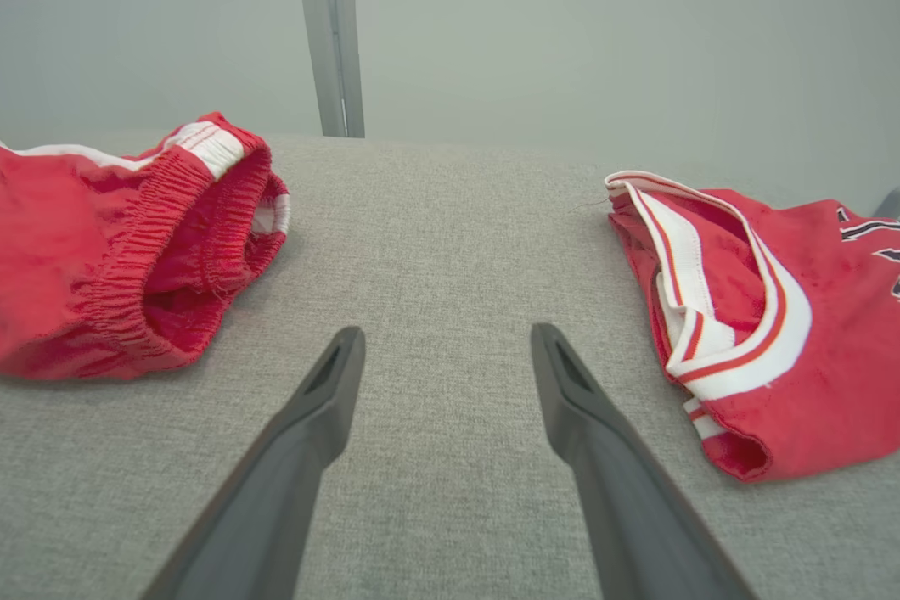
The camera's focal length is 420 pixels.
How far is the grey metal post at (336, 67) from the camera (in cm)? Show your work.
Real size ≈ 7.3 cm
Opposite edges: (313, 70), (359, 66)
Size in pixels = √((359 − 313)² + (70 − 66)²) = 46 px
Distance from the camera = focal length × real size / size in pixels = 420 × 7.3 / 46 = 66.7 cm
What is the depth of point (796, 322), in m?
0.17
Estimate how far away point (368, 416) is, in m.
0.16
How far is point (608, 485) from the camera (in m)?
0.07
